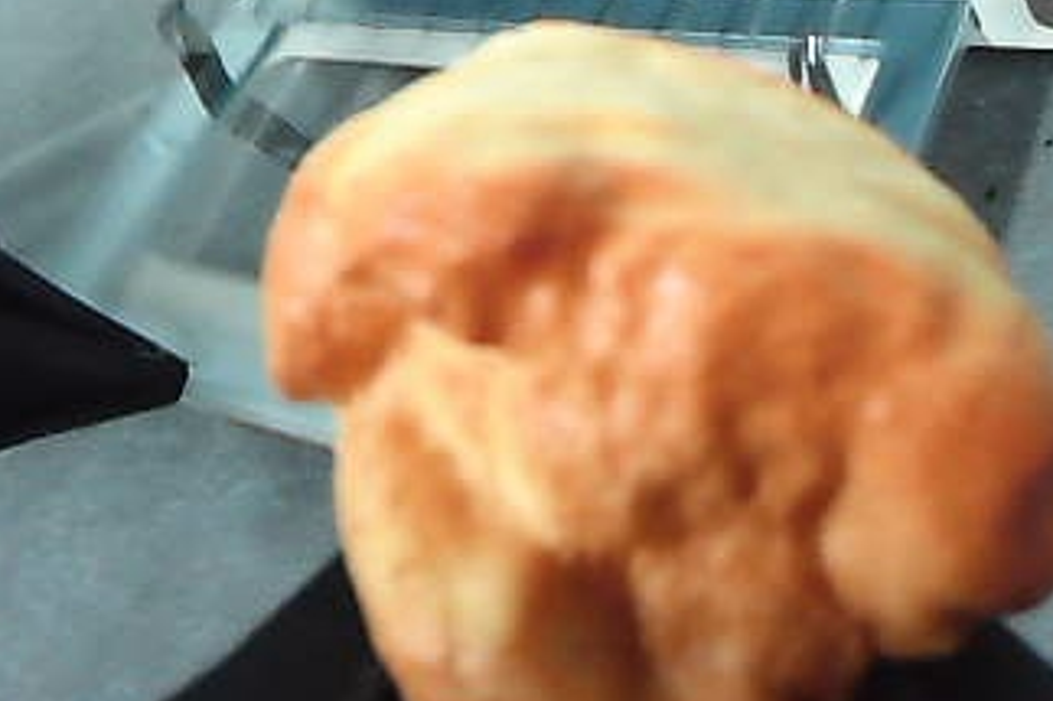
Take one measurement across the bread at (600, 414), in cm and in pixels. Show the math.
Physical span ≈ 4.5 cm
Opposite edges: (295, 178), (914, 657)
Span in the image = √((914 − 295)² + (657 − 178)²) = 783 px
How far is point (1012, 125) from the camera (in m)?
0.417
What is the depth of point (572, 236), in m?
0.080
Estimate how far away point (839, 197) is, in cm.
8.8
